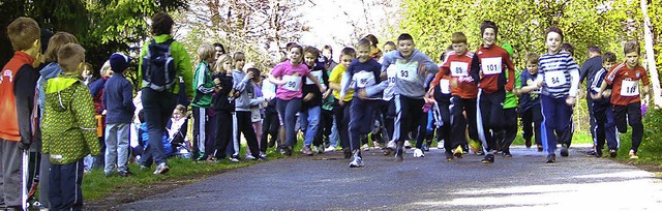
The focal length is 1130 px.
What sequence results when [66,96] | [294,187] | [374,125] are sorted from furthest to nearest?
[374,125]
[294,187]
[66,96]

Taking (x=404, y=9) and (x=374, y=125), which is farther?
(x=404, y=9)

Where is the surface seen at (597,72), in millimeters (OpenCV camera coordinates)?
(3984, -487, 16859)

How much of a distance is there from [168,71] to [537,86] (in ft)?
17.3

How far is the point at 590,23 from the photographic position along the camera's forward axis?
40.4 meters

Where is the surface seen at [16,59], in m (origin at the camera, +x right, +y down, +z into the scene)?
(-2.44, -0.36, 8.73)

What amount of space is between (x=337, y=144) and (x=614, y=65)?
6949 mm

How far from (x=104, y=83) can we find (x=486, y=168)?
4855 mm

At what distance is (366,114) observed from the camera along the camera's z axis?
14695mm

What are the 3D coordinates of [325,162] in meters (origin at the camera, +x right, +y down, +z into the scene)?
(-0.08, 0.78, 15.23)

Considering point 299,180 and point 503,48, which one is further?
point 503,48

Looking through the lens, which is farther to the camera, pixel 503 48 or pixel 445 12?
pixel 445 12

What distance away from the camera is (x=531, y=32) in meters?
40.9

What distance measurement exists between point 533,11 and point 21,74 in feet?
109

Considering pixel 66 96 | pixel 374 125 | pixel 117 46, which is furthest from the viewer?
pixel 117 46

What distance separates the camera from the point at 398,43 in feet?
48.8

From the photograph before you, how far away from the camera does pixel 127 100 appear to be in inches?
501

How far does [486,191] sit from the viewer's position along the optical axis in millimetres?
9891

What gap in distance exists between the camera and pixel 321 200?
9.53 m

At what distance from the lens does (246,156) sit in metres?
16.9

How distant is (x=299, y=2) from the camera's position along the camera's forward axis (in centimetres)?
4562

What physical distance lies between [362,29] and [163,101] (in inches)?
1337

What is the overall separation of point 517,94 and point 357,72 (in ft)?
8.40
